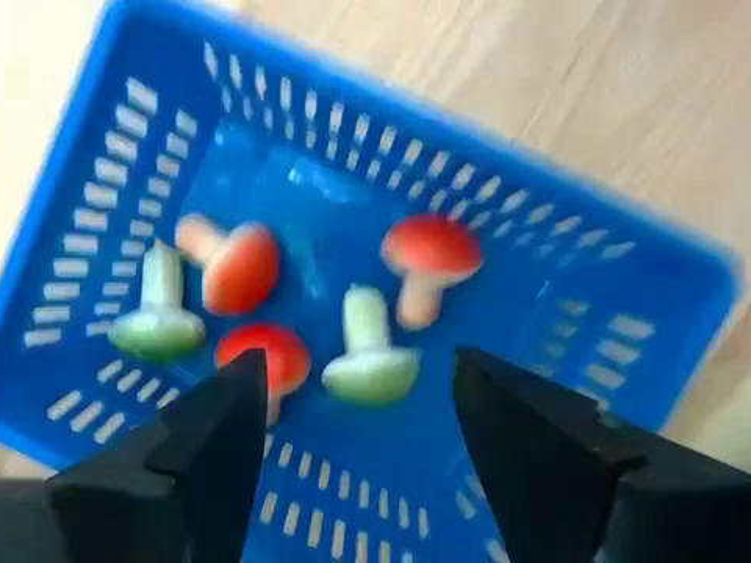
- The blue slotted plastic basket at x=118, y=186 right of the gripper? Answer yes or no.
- No
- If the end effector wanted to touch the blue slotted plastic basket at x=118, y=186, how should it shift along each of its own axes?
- 6.2 centimeters to the left, 3.4 centimeters up, 4.1 centimeters forward
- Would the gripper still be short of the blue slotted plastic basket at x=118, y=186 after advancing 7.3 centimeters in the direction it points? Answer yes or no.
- No
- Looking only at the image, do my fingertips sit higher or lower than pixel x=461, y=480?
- Higher
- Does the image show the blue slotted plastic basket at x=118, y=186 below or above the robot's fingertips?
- Above
